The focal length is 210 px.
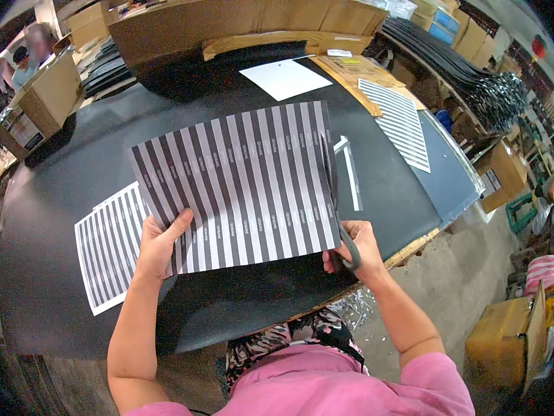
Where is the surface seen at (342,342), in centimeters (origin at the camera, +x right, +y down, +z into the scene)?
(16.8, 33.9, 43.9)

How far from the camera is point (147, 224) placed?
0.25 metres

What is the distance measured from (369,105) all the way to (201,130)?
1.646ft

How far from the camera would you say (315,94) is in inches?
20.60

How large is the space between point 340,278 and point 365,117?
0.42 m

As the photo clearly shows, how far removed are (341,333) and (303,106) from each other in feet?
1.71

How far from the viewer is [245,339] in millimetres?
442

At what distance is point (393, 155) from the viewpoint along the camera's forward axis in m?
0.44

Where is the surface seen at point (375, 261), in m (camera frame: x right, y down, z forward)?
(0.139, 0.075, 0.270)

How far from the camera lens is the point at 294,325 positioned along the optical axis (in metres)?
0.50

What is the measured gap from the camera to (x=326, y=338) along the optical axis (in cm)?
44.9

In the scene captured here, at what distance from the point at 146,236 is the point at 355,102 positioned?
1.926 ft

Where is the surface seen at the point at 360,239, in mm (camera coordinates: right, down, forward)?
(116, 43, 277)

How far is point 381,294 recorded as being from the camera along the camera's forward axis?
27.5 centimetres

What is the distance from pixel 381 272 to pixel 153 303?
0.33 m

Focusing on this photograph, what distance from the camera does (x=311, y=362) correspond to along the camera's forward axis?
346 millimetres

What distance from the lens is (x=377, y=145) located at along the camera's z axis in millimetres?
452
